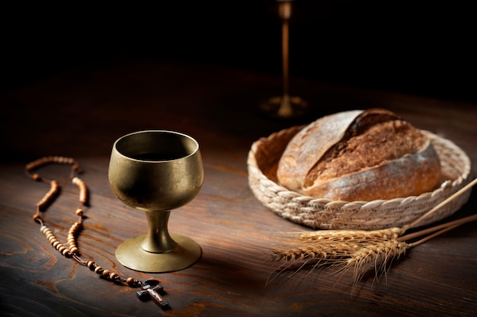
- Tell me the distance from the viewpoint to the woven wicker basket. Round it.
- 39 inches.
- Going by depth from the camera, is the loaf of bread near <360, 158> the nearer one relative to the cross pendant?
- No.
- What's the camera depth reading for point <368, 115>? Round it.
- 43 inches.
- How far is point <272, 122> from where the picture was taken? Round it.
- 54 inches.
- Tell me the distance from the viewpoint to point <362, 141>. Round it.
- 41 inches.
- How far away does point <84, 200> sit from the point where this was shot? Round it.
- 42 inches.
- Between point <272, 122> and the woven wicker basket near <353, 209>, how far is it? Round it.
- 16 inches.
